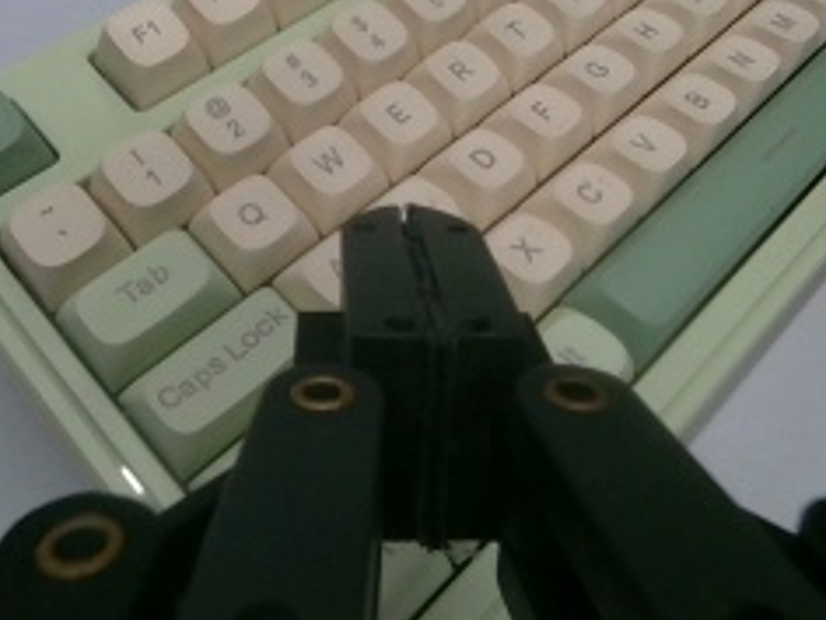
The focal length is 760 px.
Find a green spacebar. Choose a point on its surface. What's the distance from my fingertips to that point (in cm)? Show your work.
Where the fingertips would meet: pixel (391, 271), depth ≈ 11.2 cm
Green spacebar: pixel (673, 257), depth ≈ 13.9 cm
Ahead = object depth - fingertip depth = 13.9 - 11.2 = 2.7 cm
Right of the fingertips ≈ 5.5 cm
Down from the fingertips ≈ -0.1 cm
Total distance = √(ahead² + right² + down²) = √(2.7² + 5.5² + (-0.1)²) = 6.1 cm
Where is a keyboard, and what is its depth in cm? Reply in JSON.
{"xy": [628, 33], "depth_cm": 16.3}
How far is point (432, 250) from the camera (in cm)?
8.5
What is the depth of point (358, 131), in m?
0.147
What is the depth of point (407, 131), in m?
0.145
